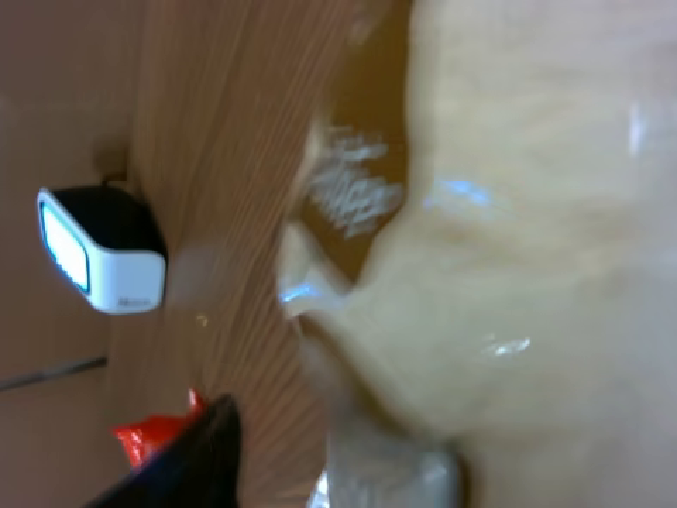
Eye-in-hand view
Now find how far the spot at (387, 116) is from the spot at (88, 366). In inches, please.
Roughly 45.4 inches.
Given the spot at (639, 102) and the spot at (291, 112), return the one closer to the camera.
The spot at (639, 102).
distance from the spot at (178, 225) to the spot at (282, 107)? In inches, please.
Roughly 7.8 inches.
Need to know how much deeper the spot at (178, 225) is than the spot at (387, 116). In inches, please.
Roughly 8.8 inches.
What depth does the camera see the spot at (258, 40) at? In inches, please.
Roughly 8.9 inches.
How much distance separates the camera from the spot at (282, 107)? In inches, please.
Roughly 8.5 inches.
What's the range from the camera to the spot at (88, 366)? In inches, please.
Roughly 42.6 inches.
